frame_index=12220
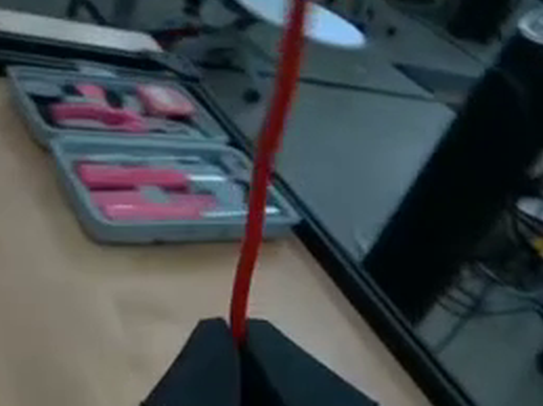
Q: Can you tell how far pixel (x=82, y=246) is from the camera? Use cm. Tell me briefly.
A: Depth: 49.8 centimeters.
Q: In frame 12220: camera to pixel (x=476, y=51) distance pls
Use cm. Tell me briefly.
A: The camera is 538.2 centimeters from pixel (x=476, y=51).
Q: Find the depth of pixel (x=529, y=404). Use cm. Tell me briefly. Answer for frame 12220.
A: I'd estimate 203.3 centimeters.
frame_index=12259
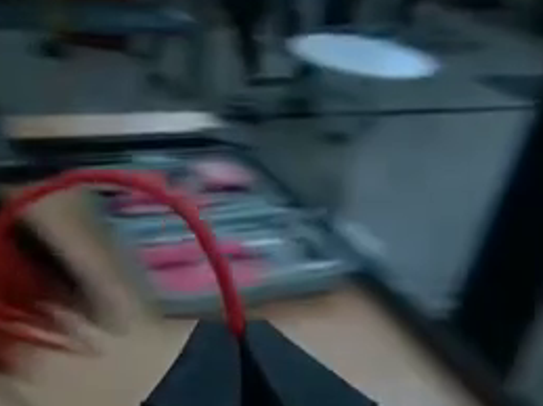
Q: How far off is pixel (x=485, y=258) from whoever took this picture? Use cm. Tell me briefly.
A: It's 116.0 centimeters away.
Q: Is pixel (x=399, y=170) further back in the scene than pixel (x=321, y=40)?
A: Yep.
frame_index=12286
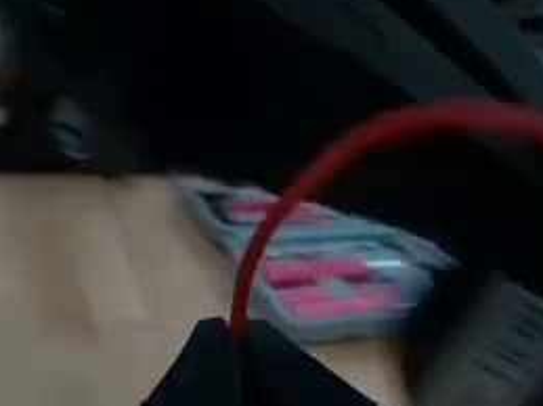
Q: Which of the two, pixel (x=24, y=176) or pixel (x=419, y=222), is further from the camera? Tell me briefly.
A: Looks like pixel (x=24, y=176).
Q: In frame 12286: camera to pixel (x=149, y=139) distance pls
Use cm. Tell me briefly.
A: About 10.7 centimeters.
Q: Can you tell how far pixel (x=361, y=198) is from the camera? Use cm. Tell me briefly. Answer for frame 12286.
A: Depth: 11.0 centimeters.
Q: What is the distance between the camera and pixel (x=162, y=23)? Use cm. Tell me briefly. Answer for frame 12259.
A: Maybe 316.0 centimeters.
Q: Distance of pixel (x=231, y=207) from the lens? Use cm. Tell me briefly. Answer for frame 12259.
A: Pixel (x=231, y=207) sits about 71.8 centimeters away.
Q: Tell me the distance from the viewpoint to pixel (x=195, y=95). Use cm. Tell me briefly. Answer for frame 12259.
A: Roughly 315.8 centimeters from the viewpoint.
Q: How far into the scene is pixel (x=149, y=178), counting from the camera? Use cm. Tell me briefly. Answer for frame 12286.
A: It's roughly 69.7 centimeters from the lens.
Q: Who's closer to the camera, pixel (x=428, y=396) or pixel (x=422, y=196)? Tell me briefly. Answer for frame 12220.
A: It looks like pixel (x=428, y=396) is nearer.
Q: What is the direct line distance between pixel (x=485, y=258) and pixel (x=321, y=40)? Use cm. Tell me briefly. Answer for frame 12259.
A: About 115.4 centimeters, straight-line.
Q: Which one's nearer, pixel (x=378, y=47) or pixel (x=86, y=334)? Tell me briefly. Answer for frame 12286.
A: Pixel (x=378, y=47) is the nearer one.
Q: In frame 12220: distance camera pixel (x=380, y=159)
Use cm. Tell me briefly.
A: 317.0 centimeters or so.
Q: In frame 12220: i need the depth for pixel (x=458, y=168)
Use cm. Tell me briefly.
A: Close to 107.4 centimeters.
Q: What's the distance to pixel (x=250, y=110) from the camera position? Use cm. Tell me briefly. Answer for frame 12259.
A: Around 332.2 centimeters.
